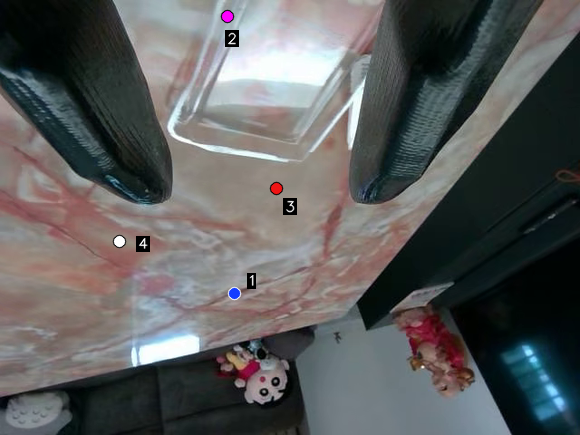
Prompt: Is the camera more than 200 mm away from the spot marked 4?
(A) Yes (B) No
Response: A

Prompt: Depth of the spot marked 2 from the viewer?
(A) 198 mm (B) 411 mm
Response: A

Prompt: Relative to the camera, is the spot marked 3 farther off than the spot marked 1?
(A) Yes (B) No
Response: B

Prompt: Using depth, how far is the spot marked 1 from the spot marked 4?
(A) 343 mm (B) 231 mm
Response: B

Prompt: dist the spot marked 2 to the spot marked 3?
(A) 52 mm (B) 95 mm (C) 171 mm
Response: C

